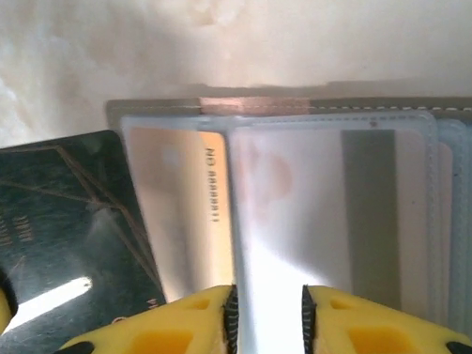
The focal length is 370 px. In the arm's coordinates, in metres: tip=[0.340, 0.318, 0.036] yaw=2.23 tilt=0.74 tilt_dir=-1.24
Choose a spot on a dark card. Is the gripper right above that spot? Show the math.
Dark card: pixel (53, 217)
Going straight down, the gripper lands at: (301, 282)
Error right in the picture: about -0.065 m
Error up in the picture: about 0.015 m
Picture right, in the arm's axes = (cos(yaw), sin(yaw)) = (cos(2.23), sin(2.23)) = (-0.612, 0.790)
Picture up, in the arm's axes = (-sin(yaw), cos(yaw)) = (-0.790, -0.612)
Move = error right * picture right + error up * picture up = -0.065 * (-0.612, 0.790) + 0.015 * (-0.790, -0.612) = (0.028, -0.061) m
New position = tip + move = (0.340, 0.318) + (0.028, -0.061) = (0.368, 0.257) m
Distance to move = sqrt(0.028^2 + (-0.061)^2) = 0.067 m
Lined up (within 0.02 m)? 0.067 >= 0.02, so no
